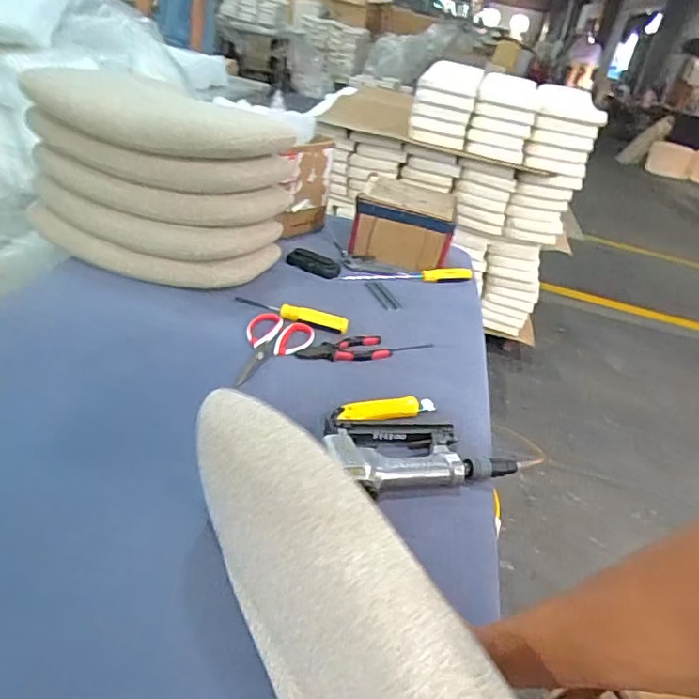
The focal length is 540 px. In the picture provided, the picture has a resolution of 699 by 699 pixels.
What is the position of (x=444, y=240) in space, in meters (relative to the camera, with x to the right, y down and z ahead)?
(0.204, -0.234, 1.158)

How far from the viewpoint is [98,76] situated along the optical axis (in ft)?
3.022

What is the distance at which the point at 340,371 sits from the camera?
829 millimetres

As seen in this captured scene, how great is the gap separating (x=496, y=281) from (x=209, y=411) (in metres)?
2.084

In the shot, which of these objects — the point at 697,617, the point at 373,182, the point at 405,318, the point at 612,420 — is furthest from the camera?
the point at 612,420

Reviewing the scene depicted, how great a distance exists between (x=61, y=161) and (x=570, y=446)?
186.2 cm

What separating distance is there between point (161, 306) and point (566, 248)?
69.61 inches

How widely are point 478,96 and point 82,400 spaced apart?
184.8 centimetres

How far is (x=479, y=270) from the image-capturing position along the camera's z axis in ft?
7.716

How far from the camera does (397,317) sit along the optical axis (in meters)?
0.999

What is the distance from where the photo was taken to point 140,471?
600 mm

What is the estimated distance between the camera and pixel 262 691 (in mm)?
431

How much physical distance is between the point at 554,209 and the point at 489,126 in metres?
0.412

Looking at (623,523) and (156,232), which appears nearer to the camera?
(156,232)

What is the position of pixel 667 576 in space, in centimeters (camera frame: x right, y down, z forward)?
(18.2, 13.0, 31.0)

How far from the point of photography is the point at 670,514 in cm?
177.7

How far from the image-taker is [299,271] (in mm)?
1072

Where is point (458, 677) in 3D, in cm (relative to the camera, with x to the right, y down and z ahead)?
(5.3, 16.1, 26.5)

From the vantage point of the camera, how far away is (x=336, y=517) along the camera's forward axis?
334 millimetres

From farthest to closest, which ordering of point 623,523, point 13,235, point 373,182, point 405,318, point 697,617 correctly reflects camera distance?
1. point 623,523
2. point 13,235
3. point 373,182
4. point 405,318
5. point 697,617

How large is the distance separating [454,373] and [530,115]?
4.818ft

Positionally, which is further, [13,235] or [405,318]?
[13,235]

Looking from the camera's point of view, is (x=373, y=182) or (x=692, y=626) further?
(x=373, y=182)
